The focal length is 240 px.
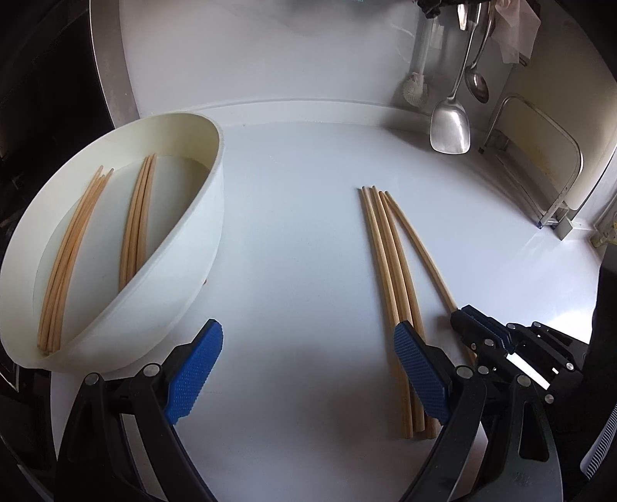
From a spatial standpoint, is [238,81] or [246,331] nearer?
[246,331]

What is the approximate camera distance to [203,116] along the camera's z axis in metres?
0.181

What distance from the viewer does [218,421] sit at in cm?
12.0

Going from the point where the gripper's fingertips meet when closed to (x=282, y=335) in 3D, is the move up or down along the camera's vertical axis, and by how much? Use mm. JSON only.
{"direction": "down", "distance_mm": 20}

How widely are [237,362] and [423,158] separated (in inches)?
14.19

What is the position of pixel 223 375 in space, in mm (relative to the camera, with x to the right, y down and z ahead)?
(-58, 79, 139)

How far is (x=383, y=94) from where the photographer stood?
32.4cm

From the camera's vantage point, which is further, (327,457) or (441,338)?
(441,338)

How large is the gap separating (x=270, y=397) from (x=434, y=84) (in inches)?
19.41

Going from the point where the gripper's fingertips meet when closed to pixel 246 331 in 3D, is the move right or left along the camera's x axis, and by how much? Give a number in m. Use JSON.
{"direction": "left", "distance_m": 0.044}

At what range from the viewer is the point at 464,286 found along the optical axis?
0.189m

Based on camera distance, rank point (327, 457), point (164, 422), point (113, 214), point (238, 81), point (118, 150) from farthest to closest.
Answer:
point (238, 81)
point (118, 150)
point (113, 214)
point (327, 457)
point (164, 422)

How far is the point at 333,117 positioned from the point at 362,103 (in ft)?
0.185

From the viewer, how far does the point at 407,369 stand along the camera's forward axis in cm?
9.2

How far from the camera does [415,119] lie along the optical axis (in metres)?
0.352

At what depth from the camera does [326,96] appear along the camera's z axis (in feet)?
1.071

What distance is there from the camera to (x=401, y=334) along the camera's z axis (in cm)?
10.6

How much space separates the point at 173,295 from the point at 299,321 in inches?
3.47

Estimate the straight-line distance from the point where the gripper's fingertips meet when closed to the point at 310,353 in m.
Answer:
0.038

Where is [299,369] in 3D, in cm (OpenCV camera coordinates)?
(-0.6, 7.5, 14.6)

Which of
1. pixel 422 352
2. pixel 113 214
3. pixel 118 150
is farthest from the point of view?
pixel 118 150

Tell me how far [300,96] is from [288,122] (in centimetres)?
5.0

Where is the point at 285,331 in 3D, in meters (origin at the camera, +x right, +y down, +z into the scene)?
(-0.016, 0.051, 0.161)

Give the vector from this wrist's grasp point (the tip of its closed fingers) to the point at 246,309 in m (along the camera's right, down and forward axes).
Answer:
(-0.045, 0.003, 0.038)

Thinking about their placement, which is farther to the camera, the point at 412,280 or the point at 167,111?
the point at 167,111

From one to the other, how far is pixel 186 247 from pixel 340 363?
0.399 feet

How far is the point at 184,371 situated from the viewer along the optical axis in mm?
72
